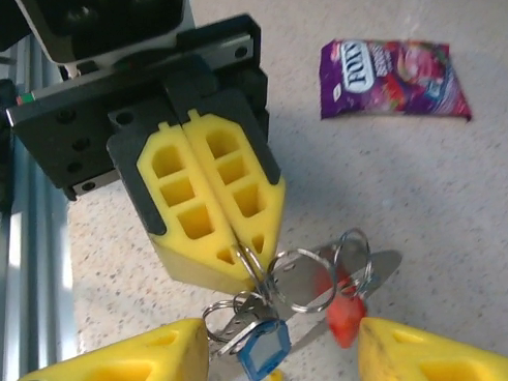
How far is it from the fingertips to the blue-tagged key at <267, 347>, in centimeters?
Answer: About 5.1 cm
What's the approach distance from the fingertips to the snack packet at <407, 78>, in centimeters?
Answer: About 39.4 cm
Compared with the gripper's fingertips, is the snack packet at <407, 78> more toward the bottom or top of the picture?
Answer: Top
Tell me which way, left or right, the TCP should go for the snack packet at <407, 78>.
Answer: Right
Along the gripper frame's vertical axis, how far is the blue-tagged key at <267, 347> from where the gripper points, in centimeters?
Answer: 3.8 cm down
